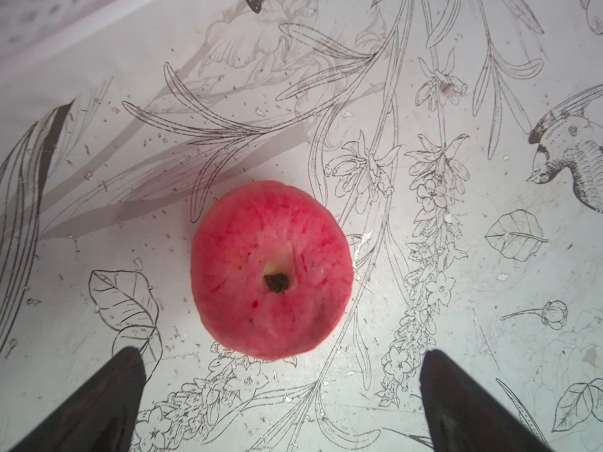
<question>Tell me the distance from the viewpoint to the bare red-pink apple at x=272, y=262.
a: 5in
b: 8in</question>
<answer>a</answer>
